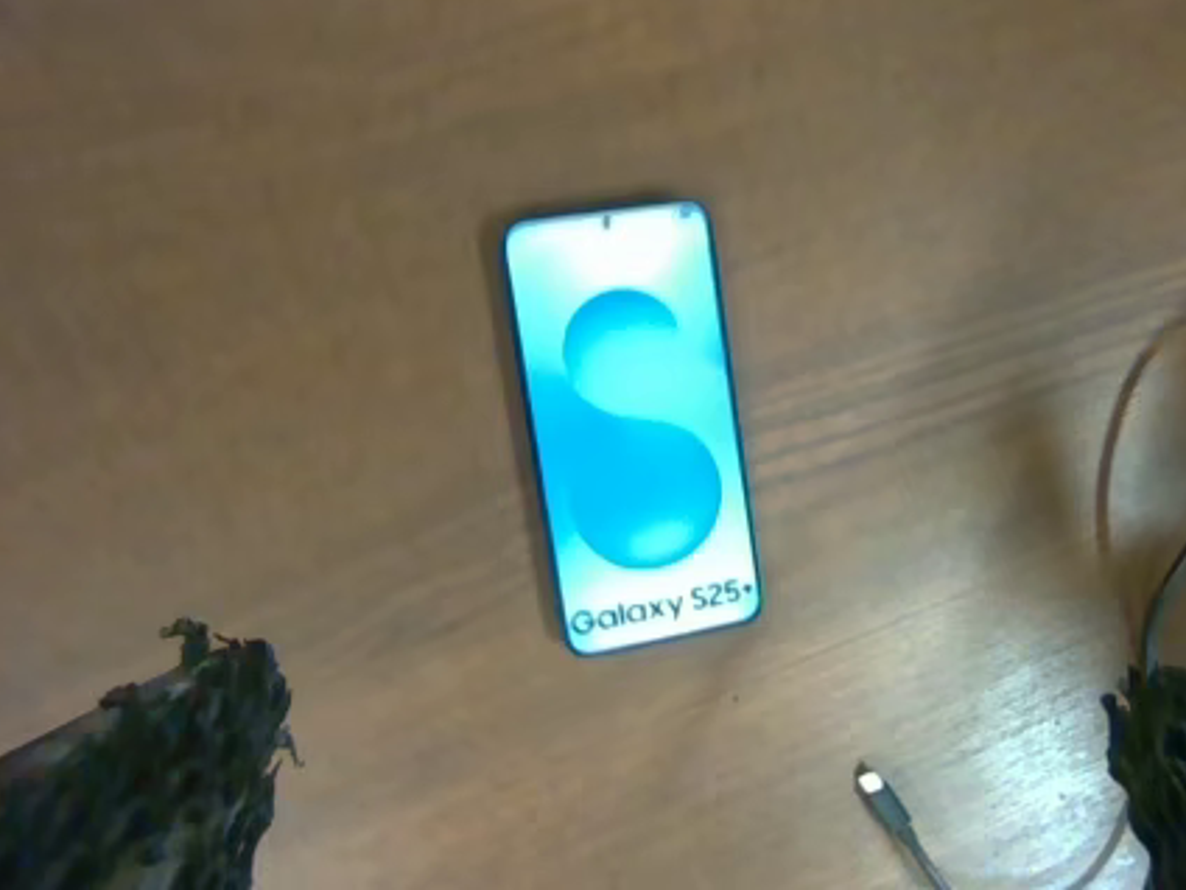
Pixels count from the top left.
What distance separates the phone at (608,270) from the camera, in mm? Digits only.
321

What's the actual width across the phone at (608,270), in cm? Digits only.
7.4

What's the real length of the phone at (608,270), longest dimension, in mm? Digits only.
156

